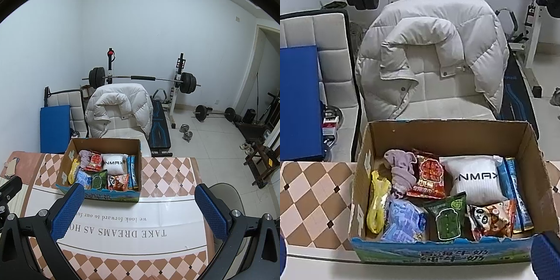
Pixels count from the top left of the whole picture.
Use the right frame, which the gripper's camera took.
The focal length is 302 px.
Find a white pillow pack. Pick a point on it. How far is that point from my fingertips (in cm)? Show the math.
Where the fingertips would meet: at (406, 222), depth ~ 13.1 cm
White pillow pack: at (474, 187), depth ~ 53.8 cm
Ahead = object depth - fingertip depth = 53.8 - 13.1 = 40.7 cm
Right of the fingertips ~ 12.3 cm
Down from the fingertips ~ 4.4 cm
Distance = sqrt(ahead**2 + right**2 + down**2) = sqrt(40.7**2 + 12.3**2 + 4.4**2) = 42.7 cm
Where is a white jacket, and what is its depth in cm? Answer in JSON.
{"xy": [451, 46], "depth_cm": 106.3}
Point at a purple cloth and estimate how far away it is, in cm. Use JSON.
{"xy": [400, 167], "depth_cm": 58.0}
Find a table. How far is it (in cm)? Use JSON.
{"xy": [317, 204], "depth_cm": 59.0}
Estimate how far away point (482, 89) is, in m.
1.143
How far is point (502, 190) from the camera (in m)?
0.577
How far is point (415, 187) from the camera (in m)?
0.560
